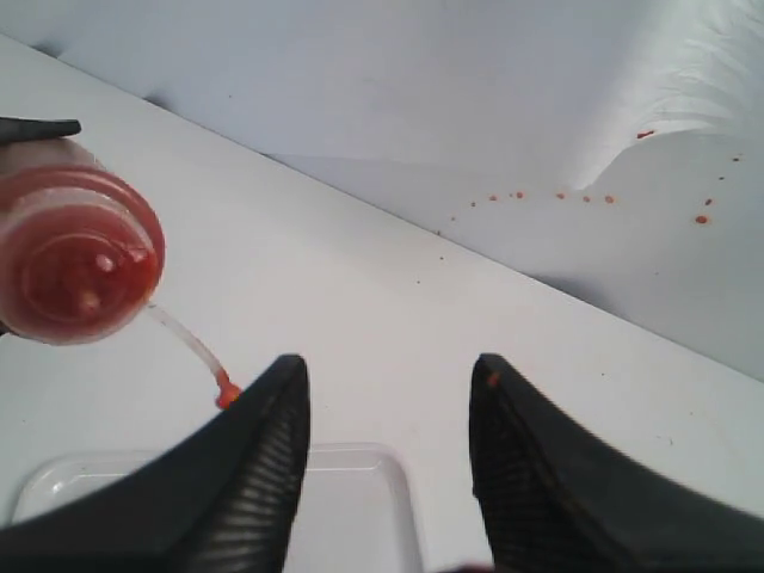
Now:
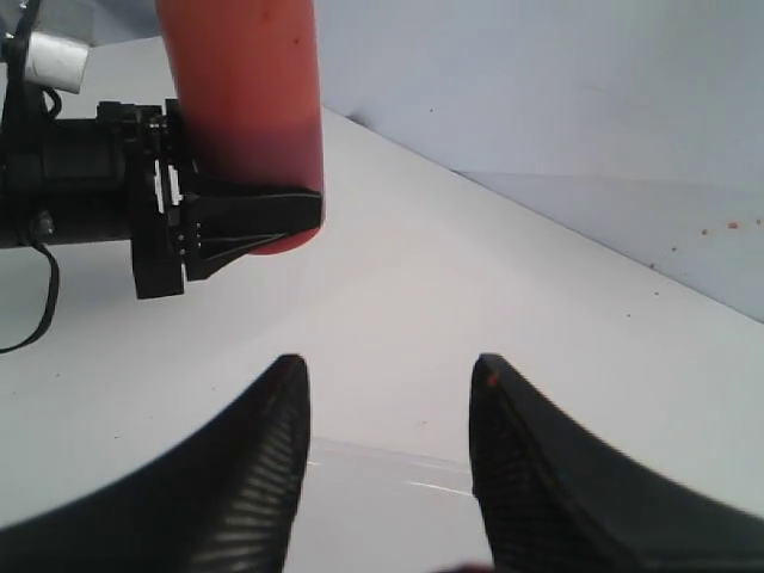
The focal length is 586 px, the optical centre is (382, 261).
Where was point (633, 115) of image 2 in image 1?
[406, 105]
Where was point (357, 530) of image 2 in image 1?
hidden
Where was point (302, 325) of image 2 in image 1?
[111, 339]
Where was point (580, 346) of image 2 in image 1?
[378, 318]
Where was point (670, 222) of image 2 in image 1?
[447, 196]
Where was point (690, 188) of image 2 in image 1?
[458, 167]
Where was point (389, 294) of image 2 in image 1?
[200, 293]
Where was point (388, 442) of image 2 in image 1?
hidden
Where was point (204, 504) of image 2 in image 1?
on the gripper
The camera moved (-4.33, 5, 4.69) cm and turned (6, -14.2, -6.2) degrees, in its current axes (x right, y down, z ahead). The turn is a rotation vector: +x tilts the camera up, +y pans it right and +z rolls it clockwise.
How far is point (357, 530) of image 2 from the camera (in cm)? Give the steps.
In image 1: hidden, so can't triangulate
Depth by eye ≈ 35.6 cm
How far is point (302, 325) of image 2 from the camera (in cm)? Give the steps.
In image 1: (111, 339)
Lens distortion: small
With the camera's turn undone = (111, 339) rotated by (-6, 14.2, 6.2) degrees = (260, 373)
Shift in y = 373 - 325 = 48 px
Pixels from centre = 373 - 261 = 112 px
Depth = (focal length * move down - pixels from centre * move ahead) / shift = (586 * 5 - 112 * 4.69) / 48 = (2930 - 525.28) / 48 = 2404.72 / 48 = 50.1 cm
